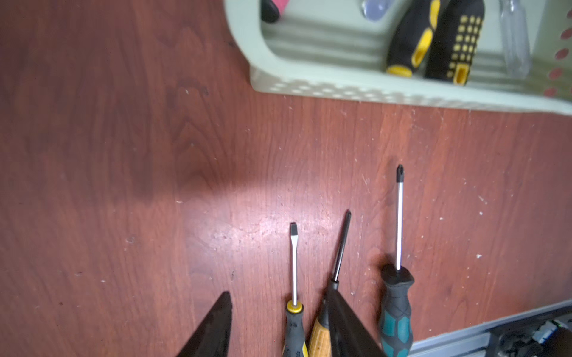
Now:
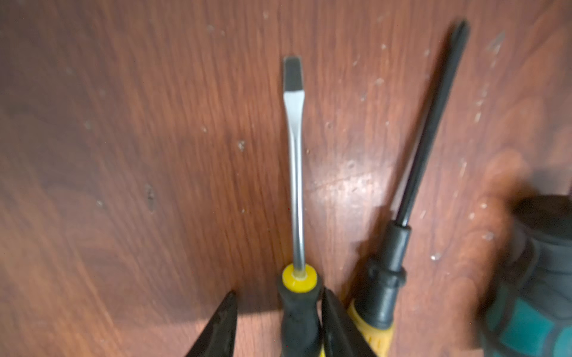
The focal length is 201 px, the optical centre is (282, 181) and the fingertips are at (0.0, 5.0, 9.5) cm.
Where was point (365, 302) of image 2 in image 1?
[322, 316]
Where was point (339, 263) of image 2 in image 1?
[310, 299]
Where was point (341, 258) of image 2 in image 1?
[311, 296]
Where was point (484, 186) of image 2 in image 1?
[367, 261]
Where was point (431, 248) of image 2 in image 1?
[350, 289]
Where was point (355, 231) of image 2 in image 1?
[317, 283]
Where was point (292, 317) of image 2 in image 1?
[291, 325]
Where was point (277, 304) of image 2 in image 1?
[281, 322]
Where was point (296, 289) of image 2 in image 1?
[294, 311]
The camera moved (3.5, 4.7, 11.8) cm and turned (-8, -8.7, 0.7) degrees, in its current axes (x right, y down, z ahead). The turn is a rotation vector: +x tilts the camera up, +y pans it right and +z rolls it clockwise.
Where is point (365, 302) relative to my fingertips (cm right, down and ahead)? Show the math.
Match in image 1: (322, 316)
Lens distortion: small, but non-square pixels can throw off triangulation
Depth ≈ 9.1 cm
Right of the camera ≈ 3.8 cm
Down from the camera ≈ 5.1 cm
From the fingertips = (right, down, depth) - fingertips = (3.8, 5.1, 9.1) - (0.0, 5.0, 9.5) = (3.8, 0.1, -0.4) cm
Between the fingers? maybe
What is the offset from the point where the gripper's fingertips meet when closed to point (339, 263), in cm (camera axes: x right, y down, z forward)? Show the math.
Match in image 1: (310, 299)
Lens distortion: small
With the camera's turn undone = (310, 299) rotated by (8, 8.7, -0.7) degrees = (340, 266)
Parallax in y = 266 - 263 = 3 px, too small to triangulate
Depth ≈ 9.4 cm
Right of the camera ≈ 2.7 cm
Down from the camera ≈ 3.6 cm
From the fingertips = (right, down, depth) - fingertips = (2.7, 3.6, 9.4) - (0.0, 5.0, 9.5) = (2.7, -1.4, -0.1) cm
Between the fingers? maybe
